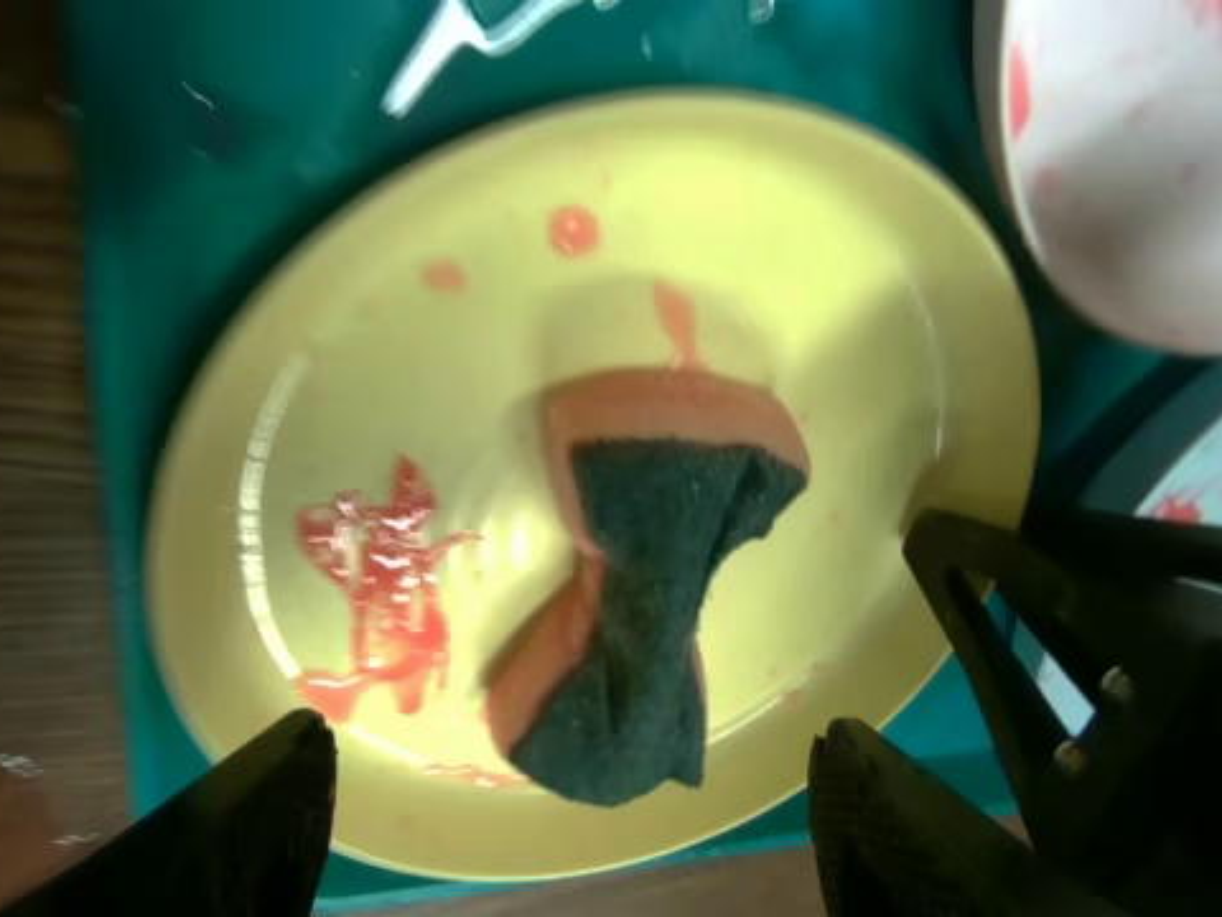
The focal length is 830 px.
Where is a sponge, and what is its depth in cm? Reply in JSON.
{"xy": [678, 457], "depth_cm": 14.7}
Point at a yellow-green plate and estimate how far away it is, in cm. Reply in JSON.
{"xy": [467, 294], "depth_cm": 15.3}
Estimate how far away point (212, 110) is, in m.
0.13
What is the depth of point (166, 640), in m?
0.16
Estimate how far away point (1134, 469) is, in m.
0.22
